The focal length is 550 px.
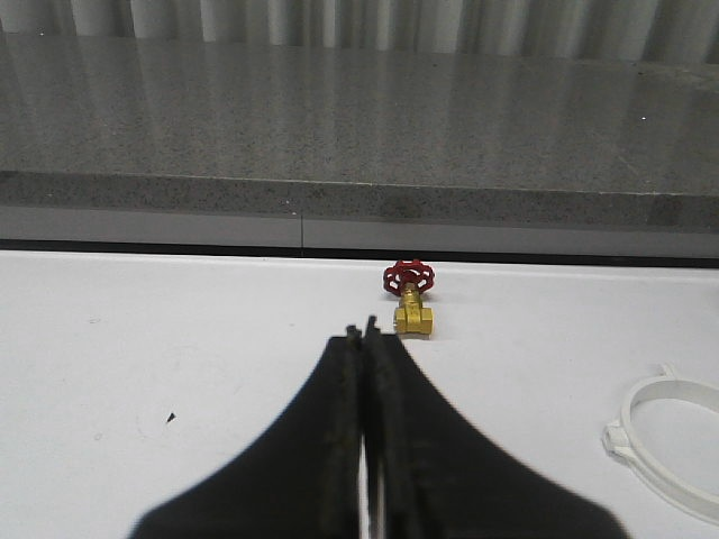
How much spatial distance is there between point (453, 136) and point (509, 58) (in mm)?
497

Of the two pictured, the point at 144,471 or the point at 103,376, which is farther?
the point at 103,376

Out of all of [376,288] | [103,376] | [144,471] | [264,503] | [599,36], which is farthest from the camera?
[599,36]

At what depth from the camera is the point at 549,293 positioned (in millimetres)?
589

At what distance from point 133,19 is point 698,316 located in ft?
3.607

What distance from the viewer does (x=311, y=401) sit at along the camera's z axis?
92 millimetres

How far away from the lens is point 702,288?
0.611 metres

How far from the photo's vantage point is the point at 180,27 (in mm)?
1117

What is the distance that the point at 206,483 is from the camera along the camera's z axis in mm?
66

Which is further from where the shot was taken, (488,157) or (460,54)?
(460,54)

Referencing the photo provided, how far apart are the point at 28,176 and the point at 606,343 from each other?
1.966 feet

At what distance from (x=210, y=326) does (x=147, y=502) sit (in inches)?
7.19

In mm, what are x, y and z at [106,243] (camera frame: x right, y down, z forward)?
(-286, -2, 625)

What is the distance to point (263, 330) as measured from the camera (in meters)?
0.521

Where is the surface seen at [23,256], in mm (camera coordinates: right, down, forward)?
(-372, 13, 612)

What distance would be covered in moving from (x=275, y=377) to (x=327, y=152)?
0.289 metres

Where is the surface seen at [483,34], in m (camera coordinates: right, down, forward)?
(0.242, -0.413, 1.089)

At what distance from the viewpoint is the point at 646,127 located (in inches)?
30.83

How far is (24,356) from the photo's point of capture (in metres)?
0.479

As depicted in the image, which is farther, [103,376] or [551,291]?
[551,291]

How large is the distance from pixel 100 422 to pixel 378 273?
12.07 inches

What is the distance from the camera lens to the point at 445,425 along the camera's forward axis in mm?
83

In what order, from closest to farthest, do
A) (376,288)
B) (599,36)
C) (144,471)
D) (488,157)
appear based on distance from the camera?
1. (144,471)
2. (376,288)
3. (488,157)
4. (599,36)
